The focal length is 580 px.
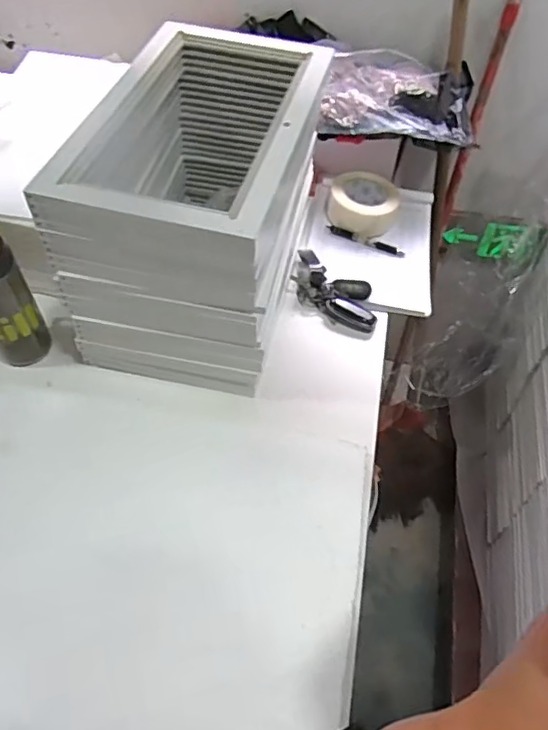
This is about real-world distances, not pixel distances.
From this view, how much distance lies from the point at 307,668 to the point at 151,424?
380mm

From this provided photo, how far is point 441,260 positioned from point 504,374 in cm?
36.5

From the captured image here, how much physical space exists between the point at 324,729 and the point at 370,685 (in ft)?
2.724

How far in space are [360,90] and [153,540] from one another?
849 millimetres

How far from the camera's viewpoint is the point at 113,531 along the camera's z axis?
73.8cm

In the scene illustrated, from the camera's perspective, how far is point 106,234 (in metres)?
0.657

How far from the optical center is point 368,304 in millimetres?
960

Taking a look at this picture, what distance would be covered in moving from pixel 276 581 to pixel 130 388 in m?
0.350

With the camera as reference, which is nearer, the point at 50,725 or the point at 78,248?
the point at 50,725

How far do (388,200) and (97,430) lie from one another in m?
0.655

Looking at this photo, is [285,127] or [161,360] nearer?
[285,127]

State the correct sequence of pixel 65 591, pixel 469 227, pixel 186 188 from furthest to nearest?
pixel 469 227, pixel 186 188, pixel 65 591

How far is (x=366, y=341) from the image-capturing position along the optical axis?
93.2 cm

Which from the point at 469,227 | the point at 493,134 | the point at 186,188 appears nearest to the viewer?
the point at 186,188

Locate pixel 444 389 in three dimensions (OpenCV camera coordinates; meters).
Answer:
(0.439, 0.063, 1.498)

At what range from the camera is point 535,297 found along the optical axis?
1.373 metres

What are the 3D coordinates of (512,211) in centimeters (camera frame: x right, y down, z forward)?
(55.5, -35.7, 135.1)

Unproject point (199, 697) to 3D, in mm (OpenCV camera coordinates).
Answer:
(-80, 357, 623)

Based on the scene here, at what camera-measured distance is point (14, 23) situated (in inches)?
51.61

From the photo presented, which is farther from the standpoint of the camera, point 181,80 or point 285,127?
point 181,80

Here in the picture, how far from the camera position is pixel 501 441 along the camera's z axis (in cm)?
147.4

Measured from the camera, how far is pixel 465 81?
1160mm

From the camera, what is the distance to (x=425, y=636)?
1.476 m
